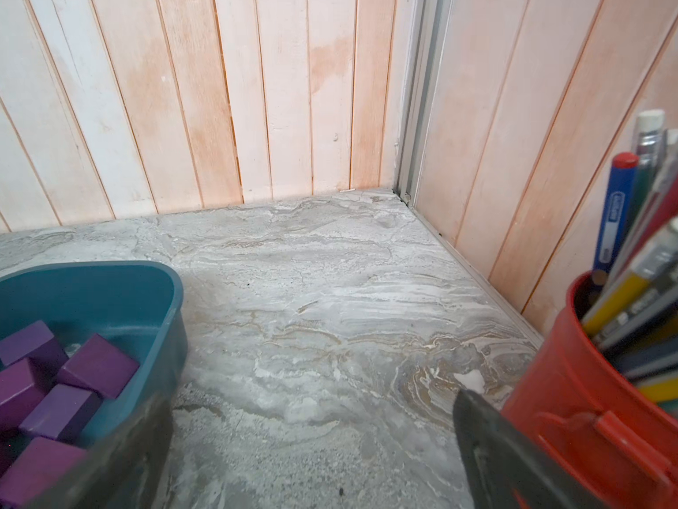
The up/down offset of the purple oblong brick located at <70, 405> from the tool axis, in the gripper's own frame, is 4 in down.
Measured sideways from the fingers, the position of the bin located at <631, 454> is 4 in to the right.
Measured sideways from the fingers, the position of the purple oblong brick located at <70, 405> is 7 in to the left.
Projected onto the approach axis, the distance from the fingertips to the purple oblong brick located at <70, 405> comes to 3 in.
